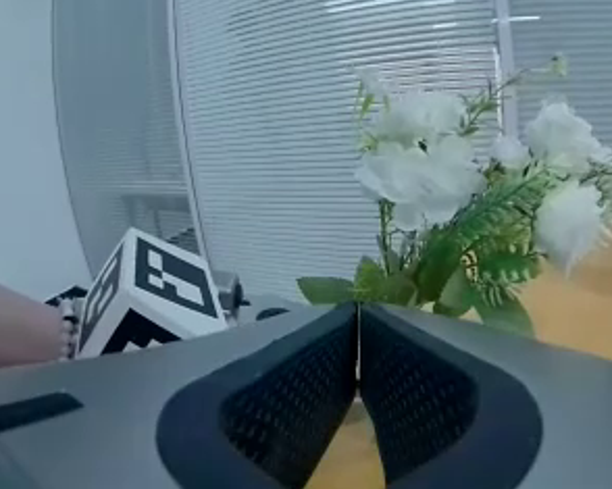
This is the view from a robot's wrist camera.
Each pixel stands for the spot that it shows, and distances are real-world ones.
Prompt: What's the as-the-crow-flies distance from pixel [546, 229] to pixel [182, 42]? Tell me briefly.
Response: approx 123.7cm

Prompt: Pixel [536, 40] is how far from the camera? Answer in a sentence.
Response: I'd say 51.6cm.

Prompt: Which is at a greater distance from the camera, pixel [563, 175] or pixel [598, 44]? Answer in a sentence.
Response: Pixel [598, 44] is more distant.

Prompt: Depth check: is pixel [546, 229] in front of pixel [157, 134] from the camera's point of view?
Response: yes

